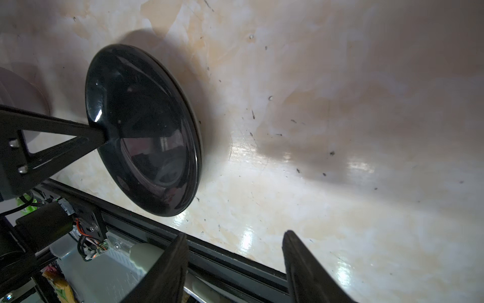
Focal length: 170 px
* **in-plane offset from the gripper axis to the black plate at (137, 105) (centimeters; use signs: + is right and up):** (-9.2, 4.6)
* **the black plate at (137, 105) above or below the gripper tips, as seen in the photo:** above
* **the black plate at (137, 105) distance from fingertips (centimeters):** 14.2
